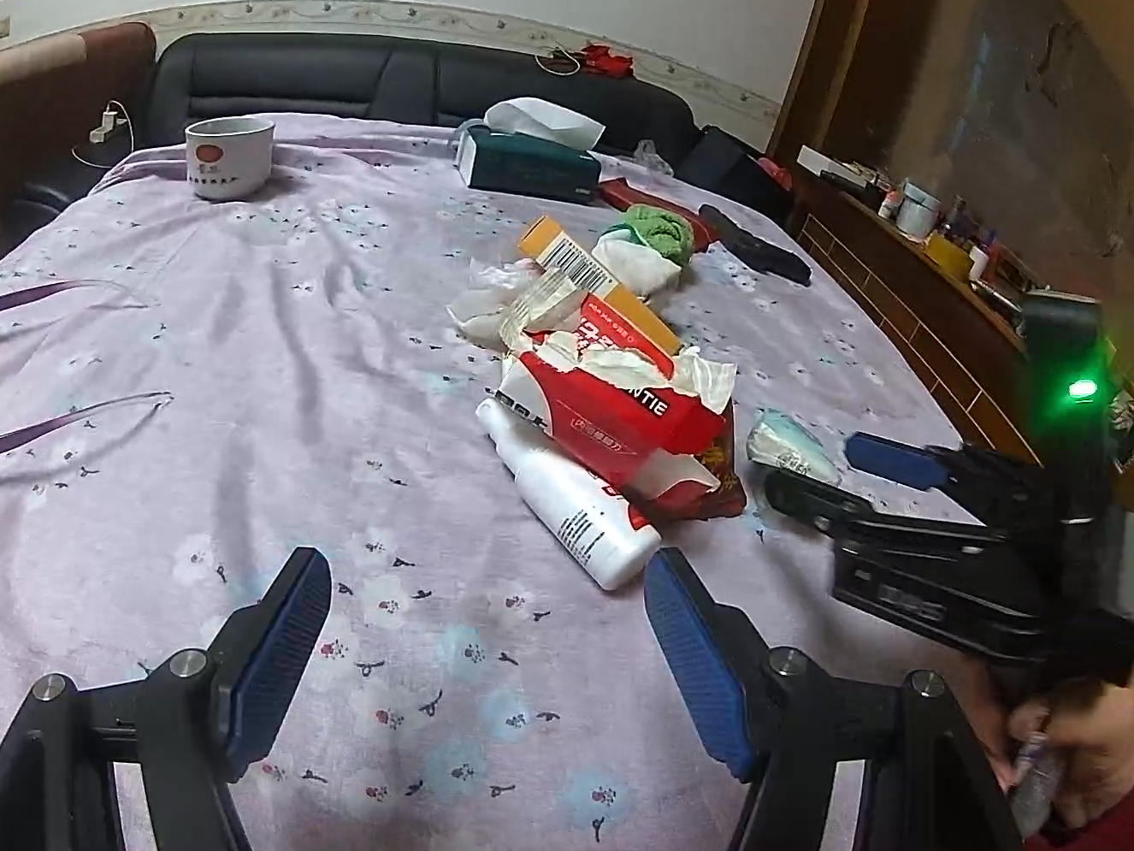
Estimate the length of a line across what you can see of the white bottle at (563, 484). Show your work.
Real size ≈ 2.7 cm
Edge pixels: (535, 513), (582, 466)
Size in pixels = √((582 - 535)² + (513 - 466)²) = 66 px
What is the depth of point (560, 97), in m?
1.353
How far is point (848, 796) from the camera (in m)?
0.132
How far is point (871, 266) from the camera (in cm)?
89.4
